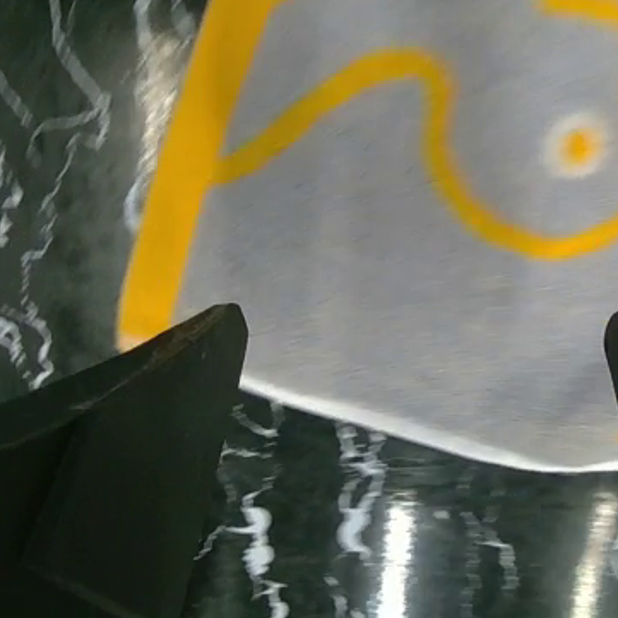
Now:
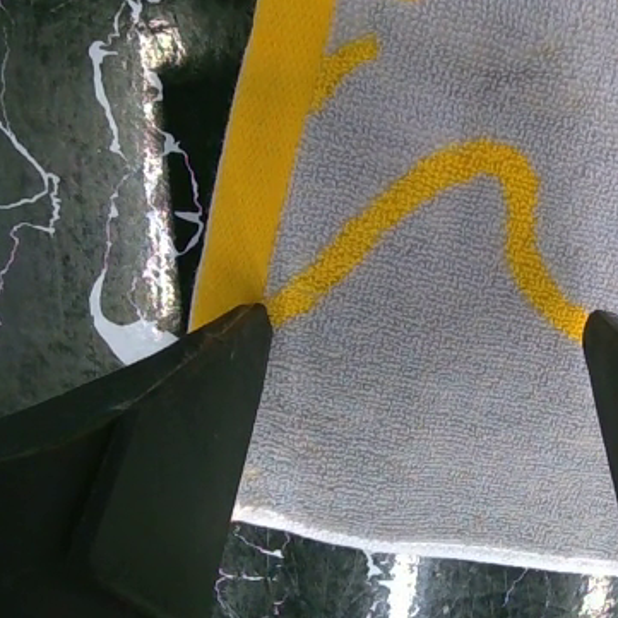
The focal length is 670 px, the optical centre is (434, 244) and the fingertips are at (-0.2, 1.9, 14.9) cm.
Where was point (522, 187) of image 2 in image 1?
[441, 92]
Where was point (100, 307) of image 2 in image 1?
[132, 208]
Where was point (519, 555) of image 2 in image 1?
[412, 427]
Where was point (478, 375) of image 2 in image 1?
[390, 252]
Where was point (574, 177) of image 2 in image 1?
[484, 89]
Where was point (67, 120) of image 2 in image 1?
[118, 55]
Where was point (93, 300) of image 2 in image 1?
[128, 203]
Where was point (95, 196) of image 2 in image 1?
[136, 115]
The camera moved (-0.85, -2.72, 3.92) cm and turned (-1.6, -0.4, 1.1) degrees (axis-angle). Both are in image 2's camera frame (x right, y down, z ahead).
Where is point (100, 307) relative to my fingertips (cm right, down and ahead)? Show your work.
In image 1: (132, 208)
Lens distortion: small
Corrected for the turn = (132, 208) rotated by (1.6, 0.4, -1.1) degrees = (136, 195)
Disparity in y = 195 − 307 = -112 px
Pixels from centre = 195 − 244 = -49 px
Depth = (focal length × move down − pixels from centre × move ahead) ÷ disparity = (670 × (-2.72) − (-49) × 3.92) ÷ (-112) = (-1822.4 − (-192.08)) ÷ (-112) = -1630.32 ÷ (-112) = 14.6 cm
Right of the camera = (x − centre x) × depth ÷ focal length = (100 − 434) × 14.6 ÷ 670 = -7.3 cm
Down from the camera = (y − centre y) × depth ÷ focal length = (307 − 244) × 14.6 ÷ 670 = 1.4 cm
Offset = (right, down, depth) − fingertips = (-7.3, 1.4, 14.6) − (-0.2, 1.9, 14.9) = (-7.1, -0.5, -0.3) cm
Is that point where the fingertips would close? no
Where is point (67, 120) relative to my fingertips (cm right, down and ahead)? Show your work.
In image 1: (118, 55)
Lens distortion: small
Corrected for the turn = (118, 55) rotated by (1.6, 0.4, -1.1) degrees = (117, 41)
Disparity in y = 41 − 120 = -79 px
Pixels from centre = 41 − 244 = -203 px
Depth = (focal length × move down − pixels from centre × move ahead) ÷ disparity = (670 × (-2.72) − (-203) × 3.92) ÷ (-79) = (-1822.4 − (-795.76)) ÷ (-79) = -1026.64 ÷ (-79) = 13.0 cm
Right of the camera = (x − centre x) × depth ÷ focal length = (67 − 434) × 13.0 ÷ 670 = -7.1 cm
Down from the camera = (y − centre y) × depth ÷ focal length = (120 − 244) × 13.0 ÷ 670 = -2.4 cm
Offset = (right, down, depth) − fingertips = (-7.1, -2.4, 13.0) − (-0.2, 1.9, 14.9) = (-6.9, -4.3, -1.9) cm
Is that point where the fingertips would close? no
